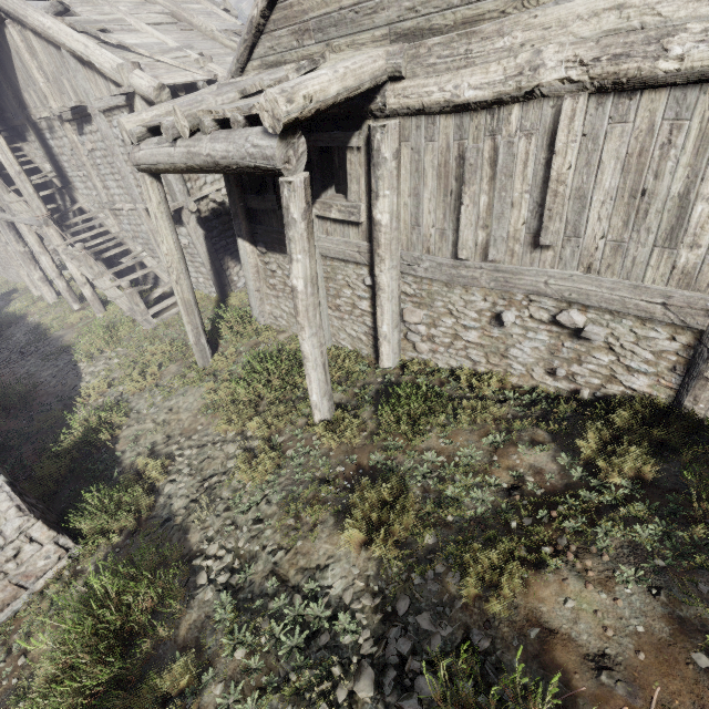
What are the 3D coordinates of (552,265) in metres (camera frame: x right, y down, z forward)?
(2.78, -1.26, 4.99)

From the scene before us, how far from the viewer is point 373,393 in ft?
23.8

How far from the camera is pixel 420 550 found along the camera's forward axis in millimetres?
4250

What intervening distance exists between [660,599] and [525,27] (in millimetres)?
6030

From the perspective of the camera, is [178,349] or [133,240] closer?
[178,349]

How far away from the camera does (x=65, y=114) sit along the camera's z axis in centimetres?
1163

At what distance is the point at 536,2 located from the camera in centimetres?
396

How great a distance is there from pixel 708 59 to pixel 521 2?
79.9 inches

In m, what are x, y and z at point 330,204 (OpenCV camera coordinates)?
(-0.47, -2.95, 6.96)

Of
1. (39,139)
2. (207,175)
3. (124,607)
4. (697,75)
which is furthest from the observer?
(39,139)

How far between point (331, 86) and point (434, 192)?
210cm

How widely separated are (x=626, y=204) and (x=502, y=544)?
418 cm

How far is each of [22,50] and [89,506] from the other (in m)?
14.2

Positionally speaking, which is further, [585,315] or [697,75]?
[585,315]

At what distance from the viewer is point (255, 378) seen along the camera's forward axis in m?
8.59

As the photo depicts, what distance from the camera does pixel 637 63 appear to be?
11.6 feet

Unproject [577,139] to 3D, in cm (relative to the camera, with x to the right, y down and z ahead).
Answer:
(260, -250, 412)

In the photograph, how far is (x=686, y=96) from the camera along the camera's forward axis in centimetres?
352

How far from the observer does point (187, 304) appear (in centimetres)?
880

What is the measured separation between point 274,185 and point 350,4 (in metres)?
3.47

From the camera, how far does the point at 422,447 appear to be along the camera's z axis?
223 inches

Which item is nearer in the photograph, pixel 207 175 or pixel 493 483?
pixel 493 483

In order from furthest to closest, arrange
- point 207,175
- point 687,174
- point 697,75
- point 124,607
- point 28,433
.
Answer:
point 207,175 > point 28,433 > point 124,607 > point 687,174 > point 697,75
